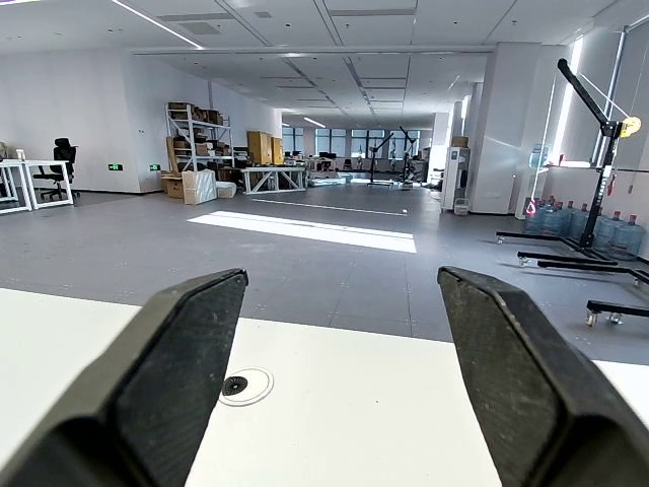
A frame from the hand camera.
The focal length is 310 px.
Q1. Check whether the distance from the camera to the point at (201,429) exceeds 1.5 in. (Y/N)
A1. Y

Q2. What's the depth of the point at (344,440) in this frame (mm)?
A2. 275 mm

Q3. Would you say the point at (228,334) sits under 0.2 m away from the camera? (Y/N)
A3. Y

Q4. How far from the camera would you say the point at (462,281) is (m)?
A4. 0.084 m

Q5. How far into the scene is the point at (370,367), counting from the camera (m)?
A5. 0.368 m

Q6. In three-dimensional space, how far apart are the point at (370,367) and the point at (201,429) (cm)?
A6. 31.3 cm

